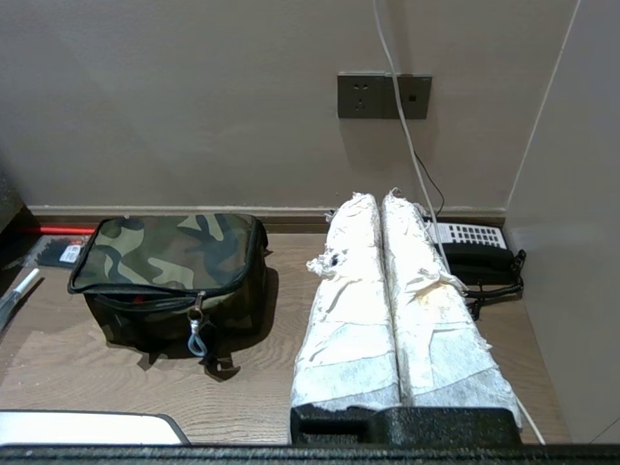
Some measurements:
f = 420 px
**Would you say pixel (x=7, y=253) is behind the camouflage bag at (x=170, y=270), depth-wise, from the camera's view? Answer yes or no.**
yes

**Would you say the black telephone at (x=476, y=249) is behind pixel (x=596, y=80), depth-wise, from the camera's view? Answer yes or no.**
yes

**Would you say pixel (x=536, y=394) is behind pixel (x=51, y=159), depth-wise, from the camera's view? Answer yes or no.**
no

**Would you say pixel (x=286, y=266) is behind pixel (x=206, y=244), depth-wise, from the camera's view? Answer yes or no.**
yes

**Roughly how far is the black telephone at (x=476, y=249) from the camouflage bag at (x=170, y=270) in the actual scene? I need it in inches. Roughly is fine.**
about 25 inches

